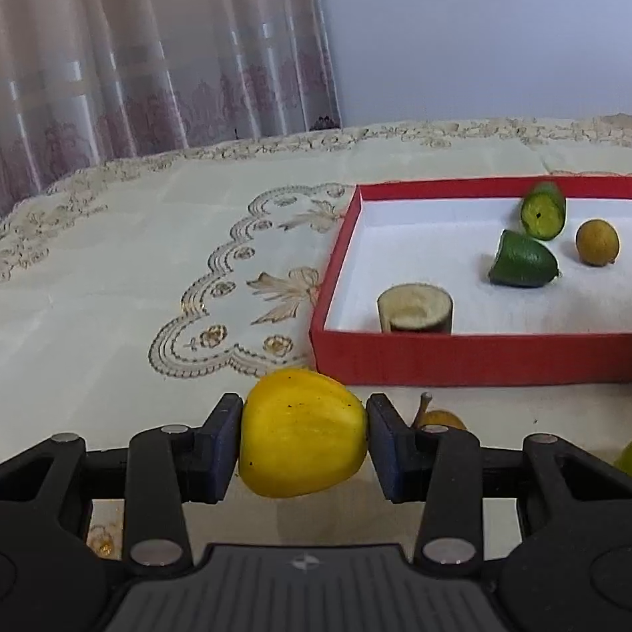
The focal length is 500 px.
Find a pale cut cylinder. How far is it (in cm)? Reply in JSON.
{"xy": [416, 309], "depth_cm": 22.8}
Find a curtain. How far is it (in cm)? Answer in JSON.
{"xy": [9, 9], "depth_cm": 69.8}
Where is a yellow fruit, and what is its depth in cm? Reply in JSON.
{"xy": [302, 443], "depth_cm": 12.9}
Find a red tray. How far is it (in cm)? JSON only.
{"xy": [509, 356], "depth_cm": 20.8}
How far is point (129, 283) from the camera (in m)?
0.375
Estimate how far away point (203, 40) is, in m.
1.012
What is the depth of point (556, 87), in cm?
107.0
